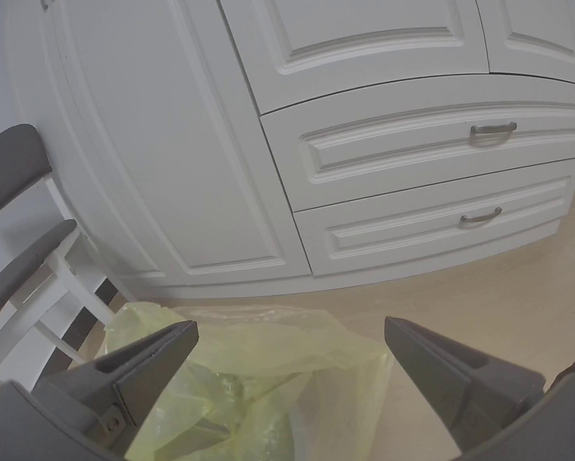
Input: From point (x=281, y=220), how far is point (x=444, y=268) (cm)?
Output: 43.9
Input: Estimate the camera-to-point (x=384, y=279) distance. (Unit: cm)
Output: 48.8
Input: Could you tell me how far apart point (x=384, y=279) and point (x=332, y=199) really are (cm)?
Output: 28.0
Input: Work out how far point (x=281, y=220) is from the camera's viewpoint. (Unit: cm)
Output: 40.4
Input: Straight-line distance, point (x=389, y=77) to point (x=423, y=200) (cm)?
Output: 22.3
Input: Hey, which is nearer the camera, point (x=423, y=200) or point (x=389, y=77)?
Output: point (x=389, y=77)
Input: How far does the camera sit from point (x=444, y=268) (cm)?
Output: 44.9
